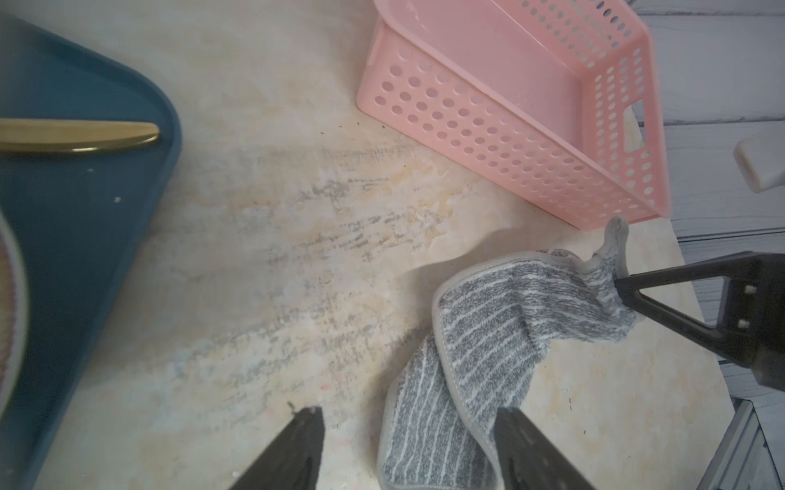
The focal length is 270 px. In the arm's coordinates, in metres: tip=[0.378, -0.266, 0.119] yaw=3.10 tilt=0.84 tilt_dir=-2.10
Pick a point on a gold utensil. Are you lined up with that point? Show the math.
Gold utensil: at (85, 135)
Where the gripper would land, going straight down: (328, 371)
Error right in the image ≈ -0.135 m
Error up in the image ≈ 0.115 m
Image right, in the arm's axes = (cos(yaw), sin(yaw)) = (cos(3.10), sin(3.10)) = (-0.999, 0.042)
Image up, in the arm's axes = (-sin(yaw), cos(yaw)) = (-0.042, -0.999)
Move = error right * image right + error up * image up = -0.135 * (-0.999, 0.042) + 0.115 * (-0.042, -0.999) = (0.130, -0.121) m
New position = tip + move = (0.378, -0.266) + (0.130, -0.121) = (0.508, -0.387) m
Length of the move = sqrt(0.130^2 + (-0.121)^2) = 0.178 m
Lined up (within 0.02 m)? 0.178 >= 0.02, so no
